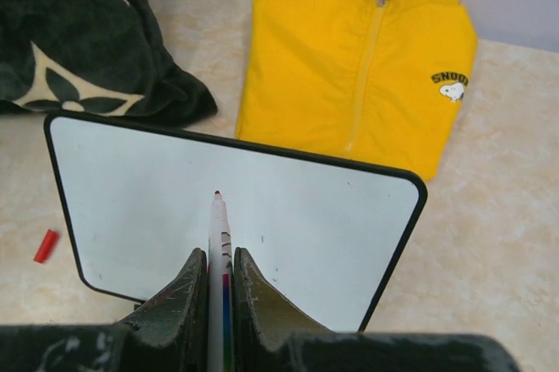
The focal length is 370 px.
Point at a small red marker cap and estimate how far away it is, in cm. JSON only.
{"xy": [42, 255], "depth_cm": 43.7}
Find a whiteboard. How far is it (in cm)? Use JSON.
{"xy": [323, 211], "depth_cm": 27.7}
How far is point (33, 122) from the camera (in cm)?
51.5
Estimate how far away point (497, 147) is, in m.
0.48
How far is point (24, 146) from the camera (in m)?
0.50
